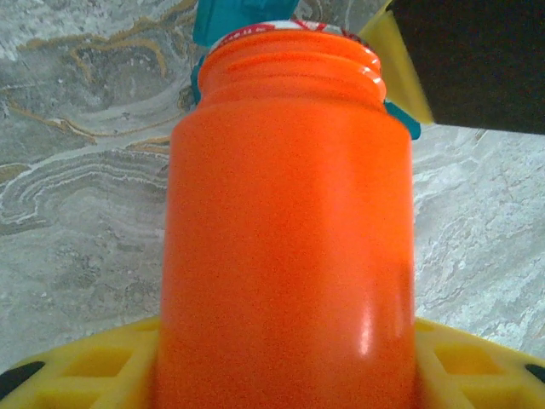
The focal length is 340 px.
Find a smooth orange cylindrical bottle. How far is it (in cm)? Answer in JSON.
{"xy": [288, 311], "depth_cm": 5.4}
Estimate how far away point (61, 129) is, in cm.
11.0
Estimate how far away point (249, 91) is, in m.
0.061
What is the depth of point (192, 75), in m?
0.122
